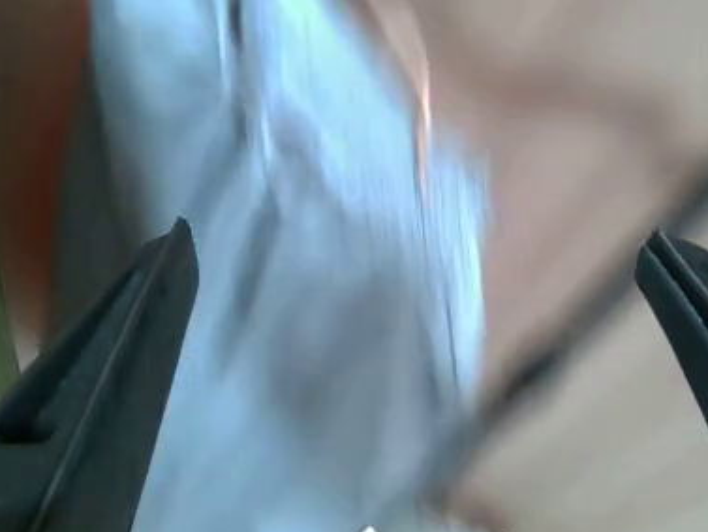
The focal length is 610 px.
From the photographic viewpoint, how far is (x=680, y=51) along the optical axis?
48.5cm

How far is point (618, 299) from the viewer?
0.72 metres

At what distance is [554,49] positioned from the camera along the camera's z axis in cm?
49.5

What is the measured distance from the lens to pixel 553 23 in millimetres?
480

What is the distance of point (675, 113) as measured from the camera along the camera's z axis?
20.80 inches

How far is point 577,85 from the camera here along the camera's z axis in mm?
514

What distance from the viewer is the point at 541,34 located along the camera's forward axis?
488mm
